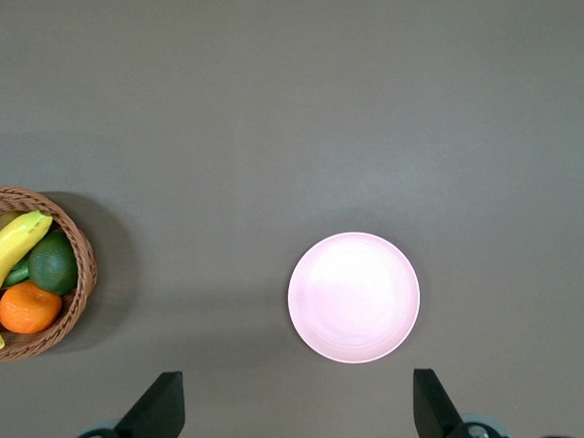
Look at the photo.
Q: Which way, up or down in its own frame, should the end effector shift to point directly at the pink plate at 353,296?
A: down
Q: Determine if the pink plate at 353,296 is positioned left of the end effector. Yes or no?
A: no
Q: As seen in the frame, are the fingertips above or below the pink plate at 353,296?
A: below
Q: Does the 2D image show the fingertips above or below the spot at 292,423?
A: above
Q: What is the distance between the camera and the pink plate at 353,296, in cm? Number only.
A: 59.5
